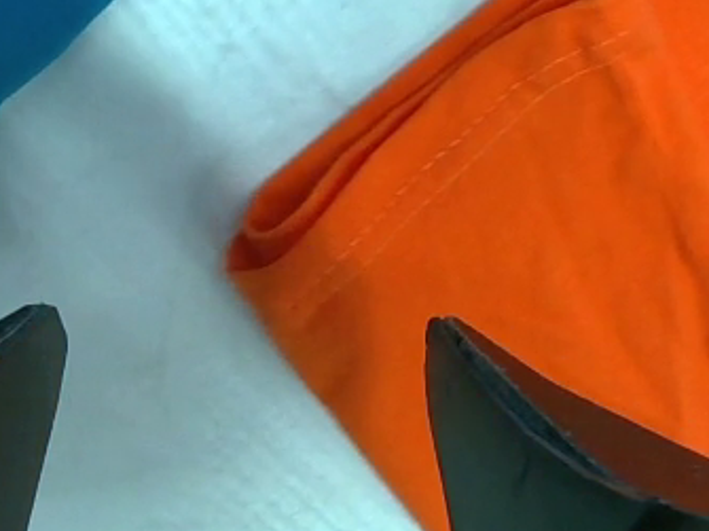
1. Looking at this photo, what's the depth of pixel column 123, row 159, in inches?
I'd say 6.2 in.
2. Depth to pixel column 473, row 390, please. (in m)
That's 0.116 m.
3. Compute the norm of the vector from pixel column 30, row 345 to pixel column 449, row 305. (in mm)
Estimated: 99 mm.
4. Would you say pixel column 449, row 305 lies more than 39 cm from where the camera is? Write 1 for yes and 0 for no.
0
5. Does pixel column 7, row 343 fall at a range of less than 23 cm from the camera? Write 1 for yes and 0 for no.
1
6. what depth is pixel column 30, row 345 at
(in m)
The camera is 0.128 m from pixel column 30, row 345.
